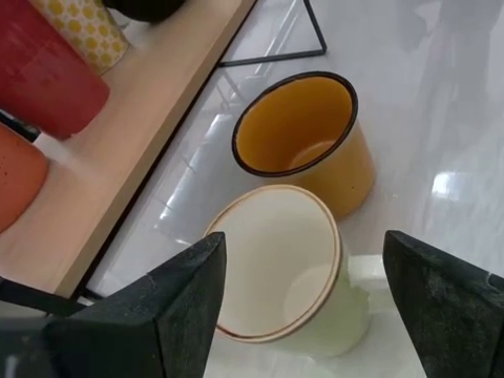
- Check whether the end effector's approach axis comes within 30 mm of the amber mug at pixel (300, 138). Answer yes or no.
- Yes.
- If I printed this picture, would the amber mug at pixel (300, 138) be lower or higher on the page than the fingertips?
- In the picture, the amber mug at pixel (300, 138) appears higher than the fingertips.
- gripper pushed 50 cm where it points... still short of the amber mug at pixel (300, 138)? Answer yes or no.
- No.
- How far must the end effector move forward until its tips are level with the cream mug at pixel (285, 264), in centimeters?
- About 7.2 cm along the axis.
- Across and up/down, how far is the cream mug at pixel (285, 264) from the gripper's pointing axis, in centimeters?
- Move the gripper 0.6 cm to the left and 4.9 cm down.
